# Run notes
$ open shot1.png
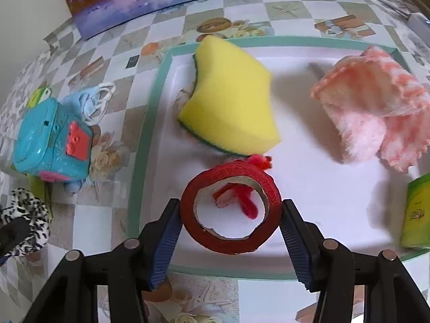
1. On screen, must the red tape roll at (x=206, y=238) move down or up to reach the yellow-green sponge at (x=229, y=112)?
up
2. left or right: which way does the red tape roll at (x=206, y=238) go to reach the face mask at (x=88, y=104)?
left
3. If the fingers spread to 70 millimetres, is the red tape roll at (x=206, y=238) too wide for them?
no
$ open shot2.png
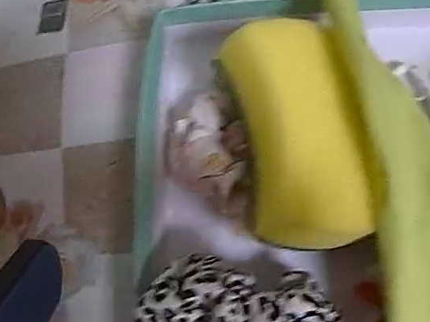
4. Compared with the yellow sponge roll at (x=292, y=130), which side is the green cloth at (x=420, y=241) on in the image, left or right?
right
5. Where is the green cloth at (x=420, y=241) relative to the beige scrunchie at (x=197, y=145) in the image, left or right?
right
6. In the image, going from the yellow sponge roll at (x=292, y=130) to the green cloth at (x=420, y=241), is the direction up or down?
down
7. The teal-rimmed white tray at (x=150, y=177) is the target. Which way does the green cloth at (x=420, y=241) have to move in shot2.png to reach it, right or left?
left
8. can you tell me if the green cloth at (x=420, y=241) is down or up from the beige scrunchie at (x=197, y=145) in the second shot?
down
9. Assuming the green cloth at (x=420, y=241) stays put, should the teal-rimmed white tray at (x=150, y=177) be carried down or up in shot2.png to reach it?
down
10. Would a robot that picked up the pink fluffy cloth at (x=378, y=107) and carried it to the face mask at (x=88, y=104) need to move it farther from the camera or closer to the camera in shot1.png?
farther
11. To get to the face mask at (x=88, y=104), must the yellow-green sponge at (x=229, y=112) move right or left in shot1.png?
left
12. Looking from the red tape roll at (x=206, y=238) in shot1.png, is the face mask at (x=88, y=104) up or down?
up
